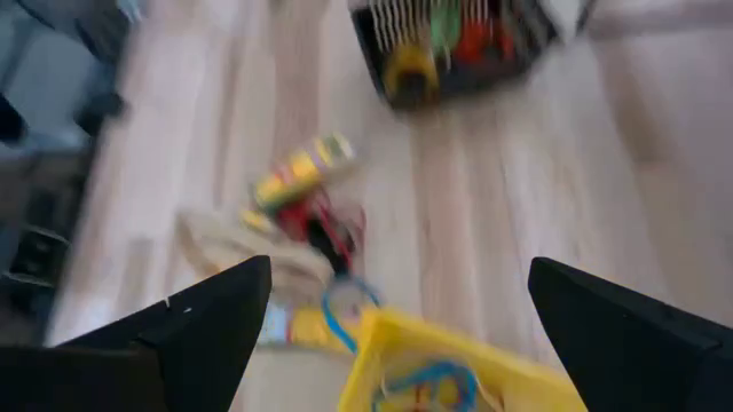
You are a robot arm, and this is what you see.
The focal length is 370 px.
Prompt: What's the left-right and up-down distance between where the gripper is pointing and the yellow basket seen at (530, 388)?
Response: 92 millimetres right / 132 millimetres down.

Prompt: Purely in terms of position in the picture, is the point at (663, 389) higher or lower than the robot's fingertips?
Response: Lower.

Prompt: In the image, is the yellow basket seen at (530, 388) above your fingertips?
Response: No.

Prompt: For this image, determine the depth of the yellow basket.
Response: Approximately 232 millimetres.

